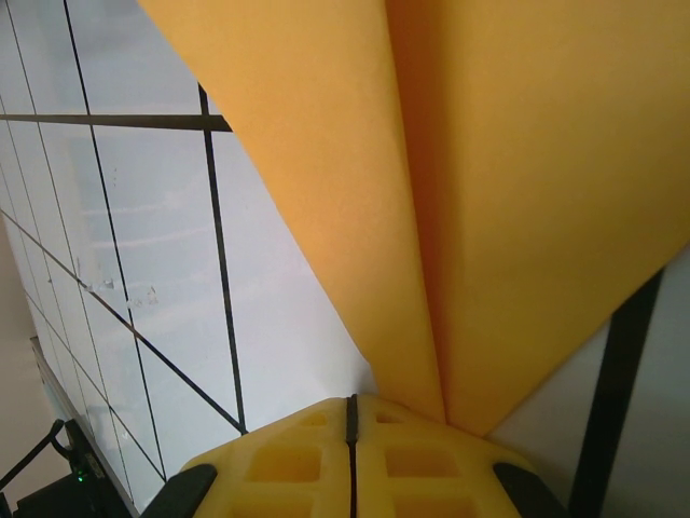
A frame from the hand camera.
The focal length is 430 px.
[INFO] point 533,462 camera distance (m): 0.07
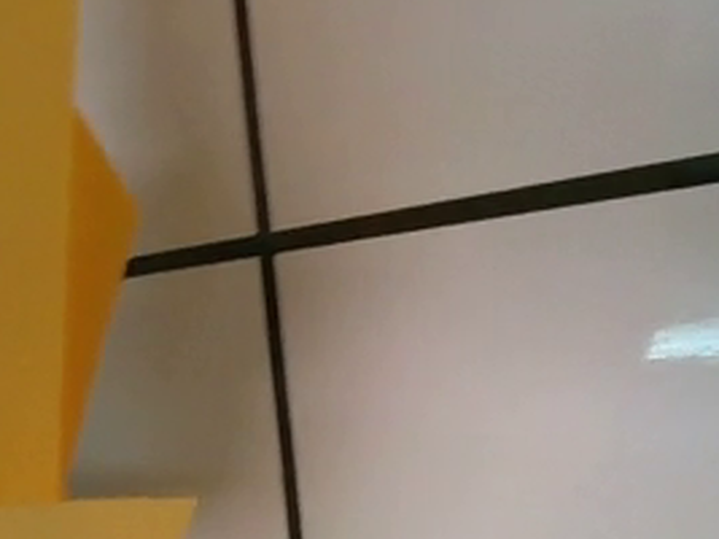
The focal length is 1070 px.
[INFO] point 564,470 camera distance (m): 0.16
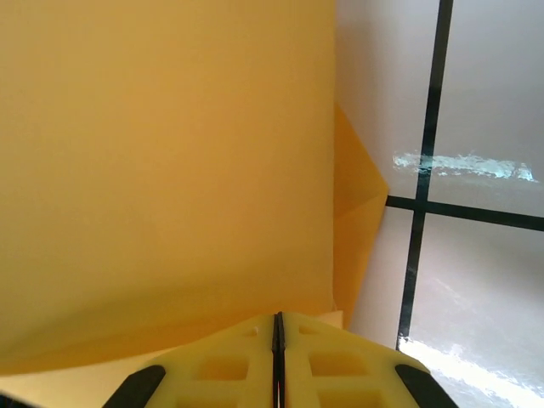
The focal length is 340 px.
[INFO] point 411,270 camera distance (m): 0.12
